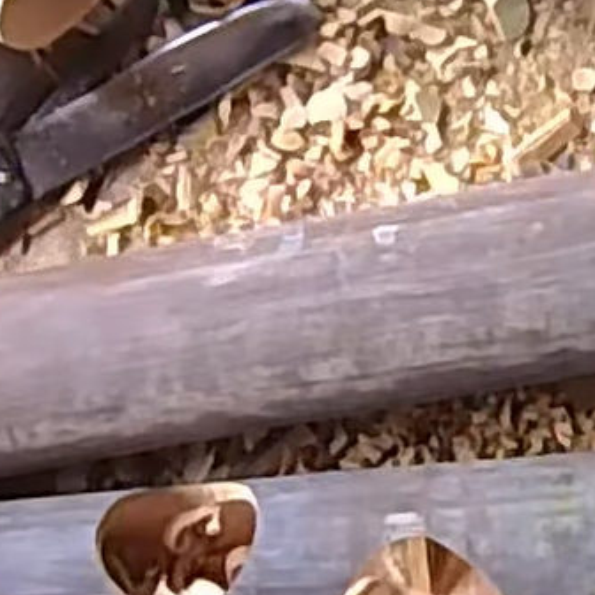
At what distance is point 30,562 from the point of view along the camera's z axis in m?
0.489

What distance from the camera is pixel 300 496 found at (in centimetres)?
49.9

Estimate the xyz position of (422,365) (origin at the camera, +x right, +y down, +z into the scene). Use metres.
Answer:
(0.049, 0.027, 0.491)

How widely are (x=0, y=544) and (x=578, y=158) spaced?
0.988 ft

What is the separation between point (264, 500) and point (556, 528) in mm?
113

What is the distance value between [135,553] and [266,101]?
8.27 inches

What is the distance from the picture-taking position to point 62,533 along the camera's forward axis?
1.624 feet

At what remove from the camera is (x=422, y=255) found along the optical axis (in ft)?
1.598

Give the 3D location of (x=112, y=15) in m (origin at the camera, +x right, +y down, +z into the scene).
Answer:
(-0.088, -0.134, 0.577)

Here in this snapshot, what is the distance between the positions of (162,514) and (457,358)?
14.7 cm

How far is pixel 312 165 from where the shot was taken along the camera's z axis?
570mm

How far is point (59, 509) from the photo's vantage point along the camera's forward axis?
19.85 inches

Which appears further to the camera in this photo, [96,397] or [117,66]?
[117,66]

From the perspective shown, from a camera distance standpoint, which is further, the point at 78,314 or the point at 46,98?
the point at 46,98

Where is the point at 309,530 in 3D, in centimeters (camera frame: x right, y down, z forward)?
(0.4, 9.0, 48.8)

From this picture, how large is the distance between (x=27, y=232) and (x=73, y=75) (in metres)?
0.077

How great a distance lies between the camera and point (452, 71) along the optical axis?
0.569m

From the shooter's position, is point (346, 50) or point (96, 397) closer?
point (96, 397)

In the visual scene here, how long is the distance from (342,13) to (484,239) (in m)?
0.148

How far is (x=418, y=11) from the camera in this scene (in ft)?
1.877

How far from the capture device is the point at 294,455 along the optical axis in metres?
0.557
